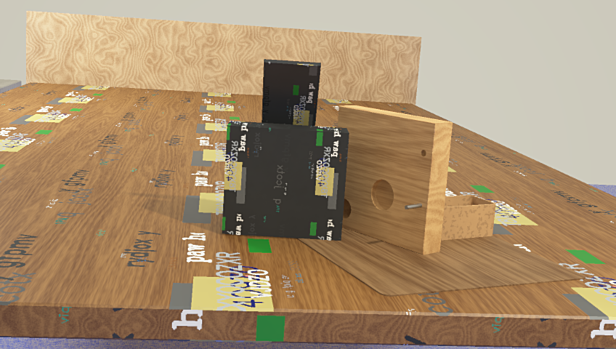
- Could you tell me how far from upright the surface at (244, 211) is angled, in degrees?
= 0
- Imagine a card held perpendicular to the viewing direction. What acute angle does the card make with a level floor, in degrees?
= 79
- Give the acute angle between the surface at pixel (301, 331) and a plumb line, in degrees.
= 0
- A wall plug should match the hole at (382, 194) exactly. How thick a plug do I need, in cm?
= 3
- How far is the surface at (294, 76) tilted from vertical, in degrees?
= 34
